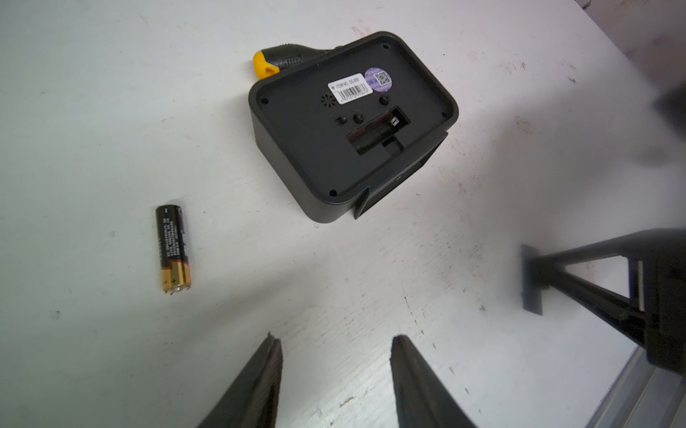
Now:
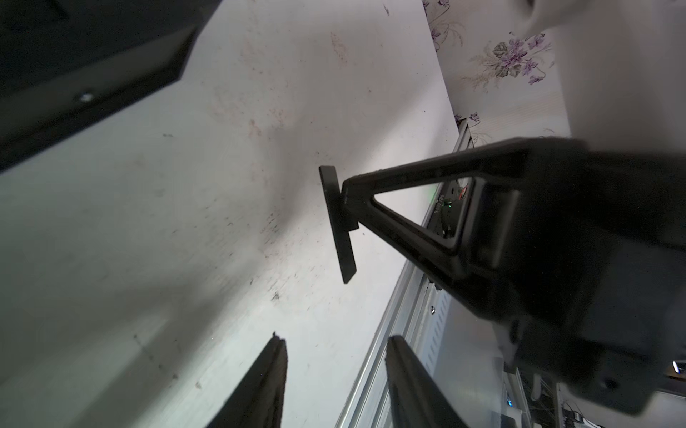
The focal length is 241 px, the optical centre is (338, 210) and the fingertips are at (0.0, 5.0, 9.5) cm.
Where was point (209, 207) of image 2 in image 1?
[437, 234]
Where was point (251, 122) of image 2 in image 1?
[459, 184]
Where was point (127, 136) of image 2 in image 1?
[402, 195]
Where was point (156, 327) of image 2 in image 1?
[414, 296]
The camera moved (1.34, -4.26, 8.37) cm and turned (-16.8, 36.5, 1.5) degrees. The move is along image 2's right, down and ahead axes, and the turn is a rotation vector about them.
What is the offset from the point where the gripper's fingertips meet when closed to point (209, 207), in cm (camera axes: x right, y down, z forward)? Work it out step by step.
Match in image 1: (437, 234)
Lens distortion: small
Without the rotation = (437, 234) rotated by (16.8, -36.5, -1.5) degrees = (276, 160)
Disparity in x = 276 - 209 = 67 px
Pixels from centre = 276 - 338 = -62 px
Depth = (focal length * move right - pixels from centre * move ahead) / disparity = (241 * 1.34 - (-62) * 8.37) / 67 = (322.94 - (-518.94)) / 67 = 841.88 / 67 = 12.6 cm
Right of the camera = (x - centre x) * depth / focal length = (209 - 338) * 12.6 / 241 = -6.7 cm
Down from the camera = (y - centre y) * depth / focal length = (207 - 210) * 12.6 / 241 = -0.2 cm
Offset = (right, down, depth) - fingertips = (-6.7, -0.2, 12.6) - (0.0, 5.0, 9.5) = (-6.7, -5.2, 3.1) cm
Would the fingertips close on that exact spot? no
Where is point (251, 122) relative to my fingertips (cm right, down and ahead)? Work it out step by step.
Match in image 1: (459, 184)
Lens distortion: small
Without the rotation = (459, 184) rotated by (16.8, -36.5, -1.5) degrees = (296, 111)
Disparity in x = 296 - 251 = 45 px
Pixels from centre = 296 - 338 = -42 px
Depth = (focal length * move right - pixels from centre * move ahead) / disparity = (241 * 1.34 - (-42) * 8.37) / 45 = (322.94 - (-351.54)) / 45 = 674.48 / 45 = 15.0 cm
Right of the camera ~ -5.5 cm
Down from the camera ~ -5.2 cm
Offset = (right, down, depth) - fingertips = (-5.5, -5.2, 15.0) - (0.0, 5.0, 9.5) = (-5.5, -10.2, 5.5) cm
Would the fingertips close on that exact spot? no
